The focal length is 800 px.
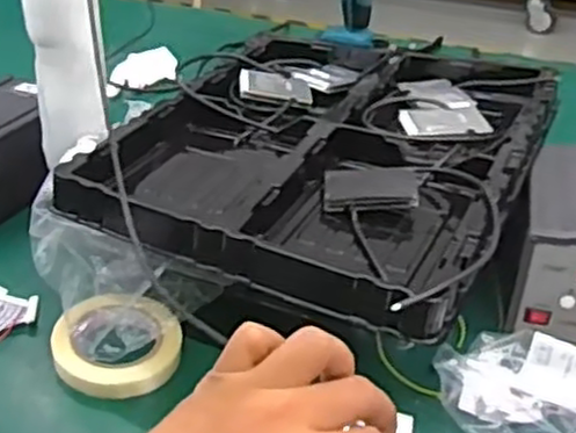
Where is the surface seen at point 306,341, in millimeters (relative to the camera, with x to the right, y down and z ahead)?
(6, 58, 372)

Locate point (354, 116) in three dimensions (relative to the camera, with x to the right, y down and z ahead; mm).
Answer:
(58, -97, 840)

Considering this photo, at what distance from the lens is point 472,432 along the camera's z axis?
0.67 metres

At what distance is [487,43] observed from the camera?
278.7 cm

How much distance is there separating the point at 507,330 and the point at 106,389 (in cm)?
35.7

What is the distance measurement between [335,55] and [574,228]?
382mm

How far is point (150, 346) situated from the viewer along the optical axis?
70.8 centimetres

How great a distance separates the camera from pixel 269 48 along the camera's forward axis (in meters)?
1.02

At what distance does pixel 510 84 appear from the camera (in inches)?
36.58

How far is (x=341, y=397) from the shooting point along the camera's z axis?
37.1 centimetres

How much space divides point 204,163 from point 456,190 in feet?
0.77

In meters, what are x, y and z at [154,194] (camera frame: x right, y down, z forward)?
(-0.126, -0.020, 0.736)

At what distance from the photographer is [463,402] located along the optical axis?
69.5 cm

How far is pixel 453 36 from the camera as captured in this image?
2.84 meters

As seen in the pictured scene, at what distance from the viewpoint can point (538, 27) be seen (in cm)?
276.7
